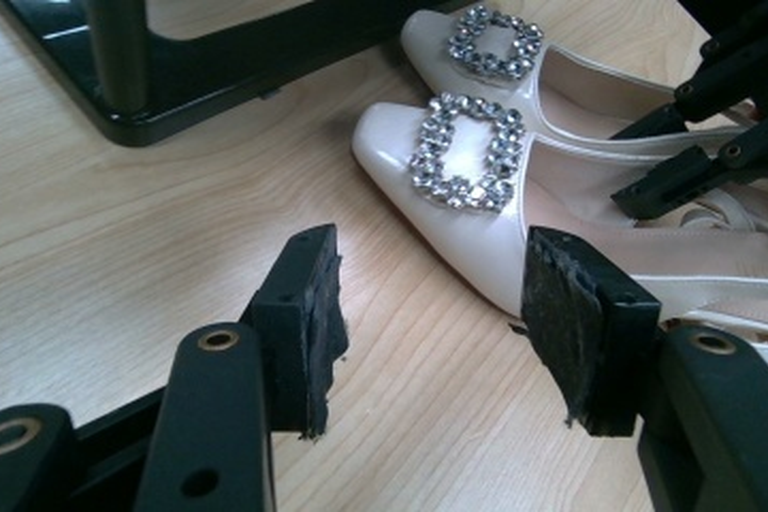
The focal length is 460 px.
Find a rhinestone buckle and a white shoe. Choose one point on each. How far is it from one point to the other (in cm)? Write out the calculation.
Rhinestone buckle: at (481, 197), depth ≈ 17.6 cm
White shoe: at (737, 293), depth ≈ 18.7 cm
Difference across the image ≈ 11.4 cm
Depth difference = 18.7 − 17.6 = 1.1 cm
Distance = √(difference across the image² + depth difference²) = √(11.4² + 1.1²) = 11.5 cm
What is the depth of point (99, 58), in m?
0.15
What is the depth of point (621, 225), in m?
0.23
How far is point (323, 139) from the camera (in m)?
0.21
